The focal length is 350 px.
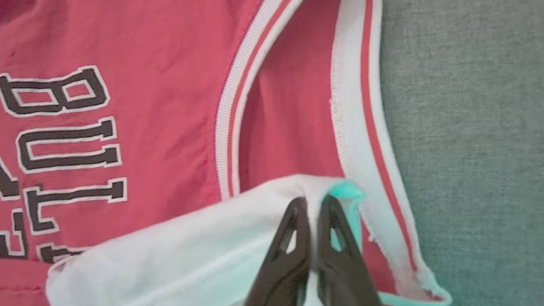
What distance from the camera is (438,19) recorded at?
0.135 m

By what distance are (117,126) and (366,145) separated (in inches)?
5.34

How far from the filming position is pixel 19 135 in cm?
21.2

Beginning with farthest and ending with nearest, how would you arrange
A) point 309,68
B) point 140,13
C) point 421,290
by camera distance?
1. point 140,13
2. point 309,68
3. point 421,290

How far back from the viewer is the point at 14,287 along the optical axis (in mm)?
197

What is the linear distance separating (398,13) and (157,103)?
125mm

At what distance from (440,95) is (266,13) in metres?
0.078

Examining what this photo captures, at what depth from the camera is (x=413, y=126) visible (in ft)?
0.447

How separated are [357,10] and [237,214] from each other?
0.091m

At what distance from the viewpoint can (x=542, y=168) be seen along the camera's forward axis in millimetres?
116

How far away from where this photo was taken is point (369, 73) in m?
0.132

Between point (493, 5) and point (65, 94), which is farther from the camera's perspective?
point (65, 94)

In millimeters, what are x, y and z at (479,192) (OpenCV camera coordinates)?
(77, 15, 125)

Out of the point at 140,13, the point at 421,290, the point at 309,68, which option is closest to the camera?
the point at 421,290

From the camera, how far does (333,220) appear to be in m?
0.091

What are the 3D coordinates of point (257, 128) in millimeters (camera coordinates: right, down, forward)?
(-6, -11, 153)

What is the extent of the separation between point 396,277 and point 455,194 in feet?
0.126

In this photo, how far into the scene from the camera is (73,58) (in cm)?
21.2

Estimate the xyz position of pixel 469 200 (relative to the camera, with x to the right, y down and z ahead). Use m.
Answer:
(0.074, 0.018, 0.126)

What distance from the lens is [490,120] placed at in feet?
0.408

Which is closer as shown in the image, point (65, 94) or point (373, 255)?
point (373, 255)

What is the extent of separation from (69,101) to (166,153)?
0.240 ft

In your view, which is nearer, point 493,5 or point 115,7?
point 493,5
